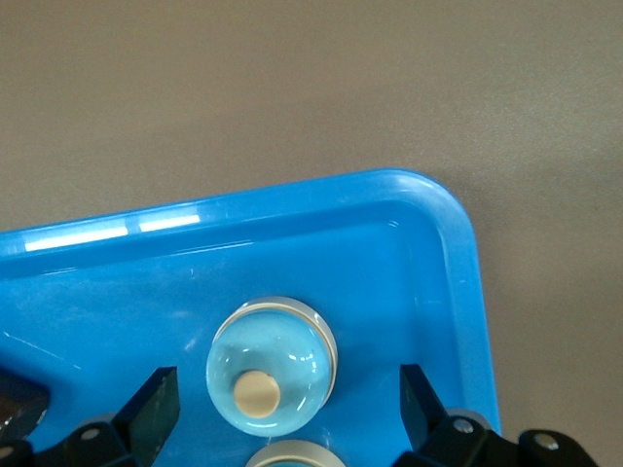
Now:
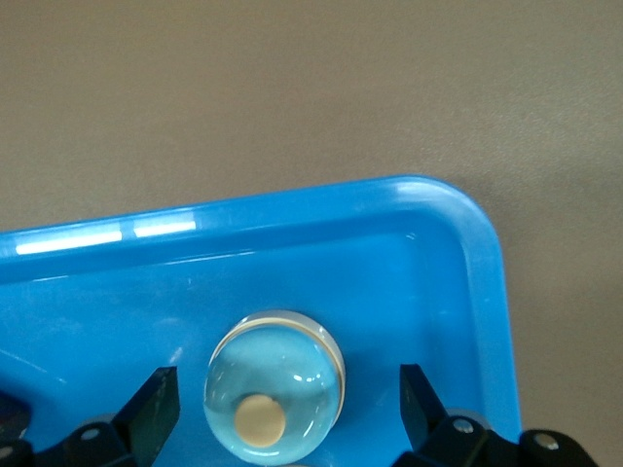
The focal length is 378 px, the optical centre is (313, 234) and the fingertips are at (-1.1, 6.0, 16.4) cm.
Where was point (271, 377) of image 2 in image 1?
[267, 355]
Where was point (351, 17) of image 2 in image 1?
[336, 22]
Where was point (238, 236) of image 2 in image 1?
[237, 228]
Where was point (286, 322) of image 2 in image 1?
[282, 307]
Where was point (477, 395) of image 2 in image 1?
[458, 383]
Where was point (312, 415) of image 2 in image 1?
[305, 391]
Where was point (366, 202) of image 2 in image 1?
[351, 194]
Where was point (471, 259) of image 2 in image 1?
[447, 244]
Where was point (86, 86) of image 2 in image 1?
[91, 92]
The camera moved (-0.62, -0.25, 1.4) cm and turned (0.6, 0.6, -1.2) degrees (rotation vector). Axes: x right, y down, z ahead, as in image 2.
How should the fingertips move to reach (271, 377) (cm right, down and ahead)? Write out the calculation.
In image 1: (267, 355)
Lens distortion: small
Without the rotation = (267, 355) rotated by (-0.6, -0.6, 1.2) degrees = (260, 359)
Shift in y = 359 − 377 = -18 px
Pixels from centre = 359 − 234 = 125 px
Depth = (focal length × move down − pixels from centre × move ahead) ÷ shift = (378 × (-0.25) − 125 × 1.4) ÷ (-18) = (-94.5 − 175) ÷ (-18) = -269.5 ÷ (-18) = 15.0 cm
Right of the camera = (x − centre x) × depth ÷ focal length = (271 − 313) × 15.0 ÷ 378 = -1.7 cm
Down from the camera = (y − centre y) × depth ÷ focal length = (377 − 234) × 15.0 ÷ 378 = 5.7 cm
From the fingertips = (right, down, depth) − fingertips = (-1.7, 5.7, 15.0) − (-1.1, 6.0, 16.4) = (-0.6, -0.3, -1.4) cm
If I closed now, would that point be between the fingertips? yes
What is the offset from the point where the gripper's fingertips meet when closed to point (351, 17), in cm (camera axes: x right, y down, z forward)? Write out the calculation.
In image 1: (336, 22)
Lens distortion: small
Without the rotation = (336, 22) rotated by (-0.6, -0.6, 1.2) degrees = (336, 28)
Shift in x = 336 − 351 = -15 px
Pixels from centre = 336 − 313 = 23 px
Depth = (focal length × move right − pixels from centre × move ahead) ÷ shift = (378 × (-0.62) − 23 × 1.4) ÷ (-15) = (-234.36 − 32.2) ÷ (-15) = -266.56 ÷ (-15) = 17.8 cm
Right of the camera = (x − centre x) × depth ÷ focal length = (351 − 313) × 17.8 ÷ 378 = 1.8 cm
Down from the camera = (y − centre y) × depth ÷ focal length = (17 − 234) × 17.8 ÷ 378 = -10.2 cm
From the fingertips = (right, down, depth) − fingertips = (1.8, -10.2, 17.8) − (-1.1, 6.0, 16.4) = (2.9, -16.2, 1.4) cm
If I closed now, would that point be between the fingertips? no
